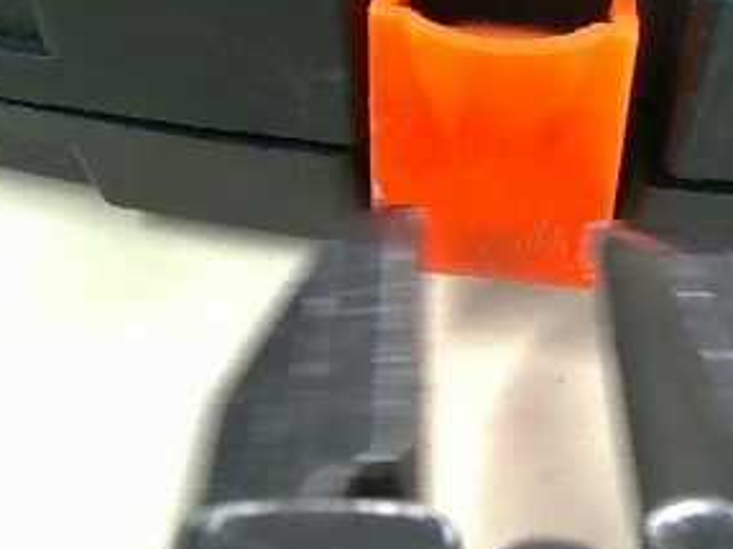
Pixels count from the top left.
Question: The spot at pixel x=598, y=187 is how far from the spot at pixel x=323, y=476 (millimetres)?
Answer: 53 mm

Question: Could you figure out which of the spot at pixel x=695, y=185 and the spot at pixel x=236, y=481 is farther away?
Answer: the spot at pixel x=695, y=185

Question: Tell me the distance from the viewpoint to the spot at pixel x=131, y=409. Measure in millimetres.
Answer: 138 mm

